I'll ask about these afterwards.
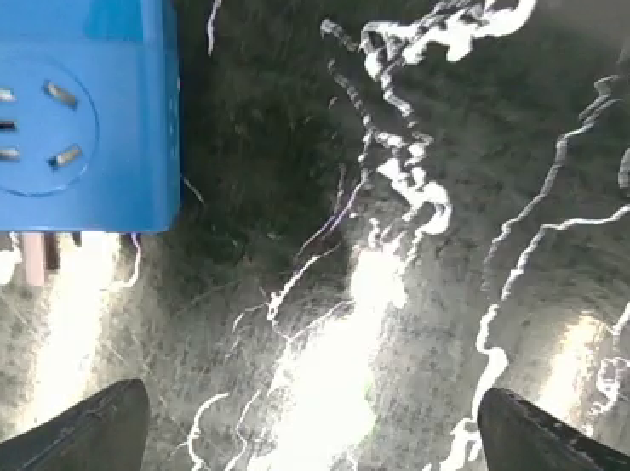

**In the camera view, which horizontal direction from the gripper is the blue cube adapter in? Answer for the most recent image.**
left

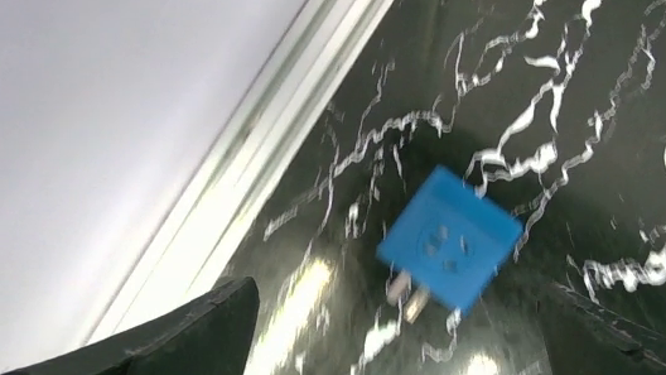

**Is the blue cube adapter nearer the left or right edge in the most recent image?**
right

